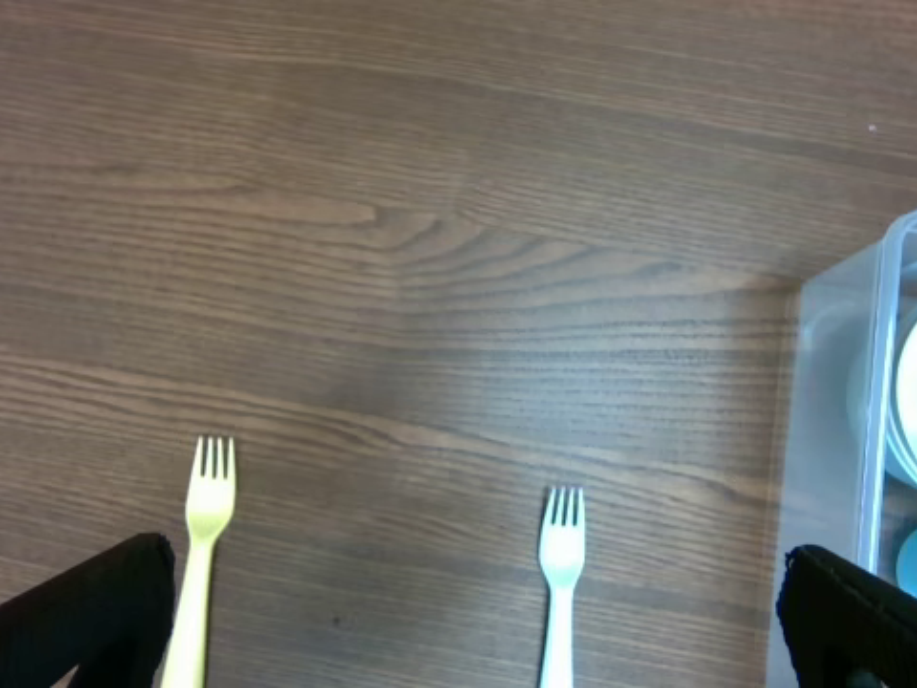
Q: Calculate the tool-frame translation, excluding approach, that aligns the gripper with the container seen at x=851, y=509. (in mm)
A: 168 right / 117 down
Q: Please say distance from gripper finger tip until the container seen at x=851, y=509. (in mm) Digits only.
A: 253
